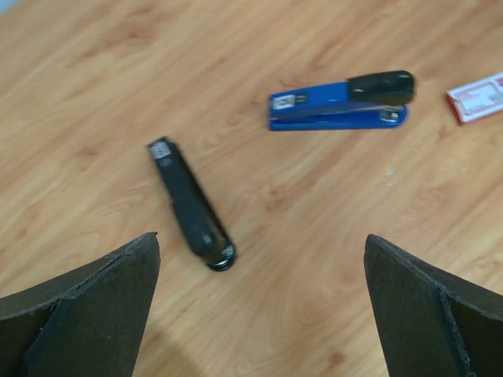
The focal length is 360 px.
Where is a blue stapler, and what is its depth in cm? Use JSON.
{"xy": [362, 102], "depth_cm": 34.8}
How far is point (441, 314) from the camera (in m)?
0.085
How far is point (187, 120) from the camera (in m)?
0.414
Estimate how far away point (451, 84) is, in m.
0.403
